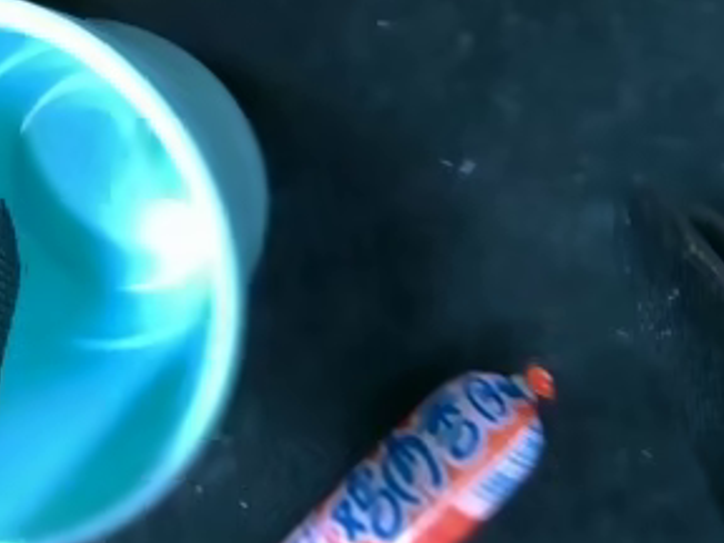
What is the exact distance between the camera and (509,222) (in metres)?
0.198

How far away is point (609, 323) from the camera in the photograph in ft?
0.677

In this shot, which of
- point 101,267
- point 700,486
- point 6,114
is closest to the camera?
point 6,114

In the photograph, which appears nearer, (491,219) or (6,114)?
(6,114)

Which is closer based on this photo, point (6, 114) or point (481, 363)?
point (6, 114)

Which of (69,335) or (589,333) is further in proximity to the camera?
(589,333)

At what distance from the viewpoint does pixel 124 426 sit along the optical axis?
138 millimetres

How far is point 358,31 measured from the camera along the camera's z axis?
18.5 centimetres

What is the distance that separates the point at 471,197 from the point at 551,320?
3.7 cm

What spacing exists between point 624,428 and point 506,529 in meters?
0.040

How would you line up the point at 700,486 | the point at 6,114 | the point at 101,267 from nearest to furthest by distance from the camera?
the point at 6,114 → the point at 101,267 → the point at 700,486

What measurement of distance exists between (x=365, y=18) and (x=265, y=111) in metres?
0.031

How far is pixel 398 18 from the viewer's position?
0.605 ft

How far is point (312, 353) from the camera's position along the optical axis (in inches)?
8.11

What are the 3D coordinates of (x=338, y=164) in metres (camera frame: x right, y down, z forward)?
(-0.006, -0.025, 0.193)

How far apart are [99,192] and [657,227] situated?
0.129 m

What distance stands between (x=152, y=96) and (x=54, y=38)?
0.014m

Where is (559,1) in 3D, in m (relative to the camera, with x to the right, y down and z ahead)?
(0.043, -0.060, 0.185)

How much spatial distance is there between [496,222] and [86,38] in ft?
0.408

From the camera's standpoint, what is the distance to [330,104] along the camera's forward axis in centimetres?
18.9

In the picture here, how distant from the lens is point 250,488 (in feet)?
0.706

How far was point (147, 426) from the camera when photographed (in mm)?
131

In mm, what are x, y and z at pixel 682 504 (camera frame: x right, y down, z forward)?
(80, 59, 221)
